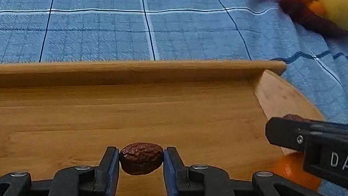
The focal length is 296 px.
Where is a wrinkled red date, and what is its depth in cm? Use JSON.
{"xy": [142, 158], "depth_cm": 14.7}
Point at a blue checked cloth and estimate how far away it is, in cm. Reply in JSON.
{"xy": [85, 3], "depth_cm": 33.0}
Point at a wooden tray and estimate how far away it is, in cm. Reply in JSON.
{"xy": [85, 72], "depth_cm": 23.0}
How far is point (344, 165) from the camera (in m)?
0.098
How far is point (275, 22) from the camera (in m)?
0.360
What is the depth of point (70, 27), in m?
0.299
